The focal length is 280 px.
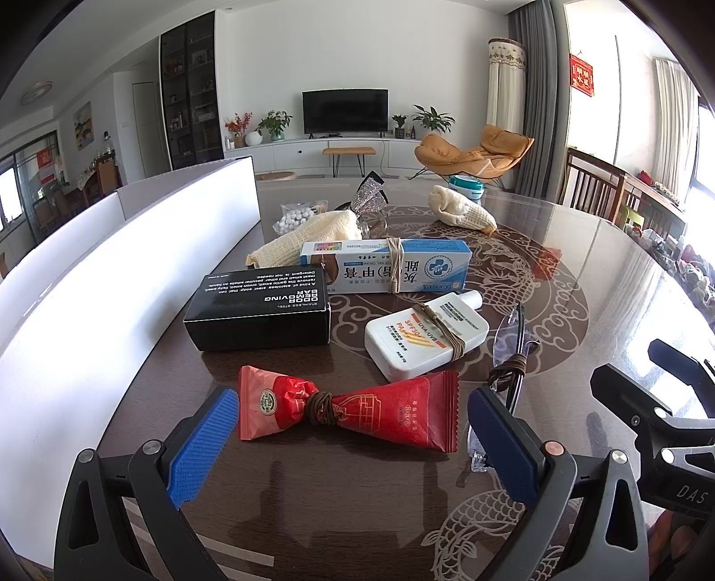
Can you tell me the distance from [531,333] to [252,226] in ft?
1.186

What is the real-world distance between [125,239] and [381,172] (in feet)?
9.251

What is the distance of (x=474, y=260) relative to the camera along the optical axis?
0.944 feet

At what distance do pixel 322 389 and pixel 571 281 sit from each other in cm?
32.1

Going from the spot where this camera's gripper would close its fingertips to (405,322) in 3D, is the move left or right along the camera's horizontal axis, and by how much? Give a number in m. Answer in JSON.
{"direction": "right", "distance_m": 0.039}

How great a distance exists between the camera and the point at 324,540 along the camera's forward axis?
0.098 meters

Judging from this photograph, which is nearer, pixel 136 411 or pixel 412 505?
pixel 412 505

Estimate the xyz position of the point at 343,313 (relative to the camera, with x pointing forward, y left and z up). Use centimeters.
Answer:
(22.2, 0.5, -0.2)

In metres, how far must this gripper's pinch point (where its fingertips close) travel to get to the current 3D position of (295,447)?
0.052

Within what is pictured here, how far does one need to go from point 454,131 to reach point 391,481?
3.180 m

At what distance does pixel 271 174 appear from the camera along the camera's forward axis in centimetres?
257.8

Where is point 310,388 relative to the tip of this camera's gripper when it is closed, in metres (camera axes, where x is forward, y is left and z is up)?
(0.016, 0.022, -0.008)

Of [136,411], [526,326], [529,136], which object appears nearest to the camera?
[136,411]

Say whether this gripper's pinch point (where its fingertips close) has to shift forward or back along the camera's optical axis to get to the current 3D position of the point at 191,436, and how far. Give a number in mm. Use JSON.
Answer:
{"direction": "back", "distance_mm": 60}

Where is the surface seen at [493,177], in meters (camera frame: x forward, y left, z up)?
(1.601, -1.019, 0.948)

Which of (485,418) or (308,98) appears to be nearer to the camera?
(485,418)

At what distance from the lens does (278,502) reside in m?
0.113

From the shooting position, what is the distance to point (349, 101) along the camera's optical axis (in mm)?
2249

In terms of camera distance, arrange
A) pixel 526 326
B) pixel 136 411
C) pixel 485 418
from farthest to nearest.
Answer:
pixel 526 326 > pixel 136 411 > pixel 485 418

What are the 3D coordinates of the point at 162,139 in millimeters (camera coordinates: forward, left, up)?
(2850, 2866, 2612)

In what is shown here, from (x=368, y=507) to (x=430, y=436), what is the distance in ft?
0.160

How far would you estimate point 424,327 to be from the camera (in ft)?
0.614

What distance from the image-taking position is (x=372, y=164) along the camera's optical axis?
8.271 ft

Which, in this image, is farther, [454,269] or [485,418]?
[454,269]

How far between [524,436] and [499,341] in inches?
5.52

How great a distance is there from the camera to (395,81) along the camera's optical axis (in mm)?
2071

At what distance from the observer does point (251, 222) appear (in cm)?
35.5
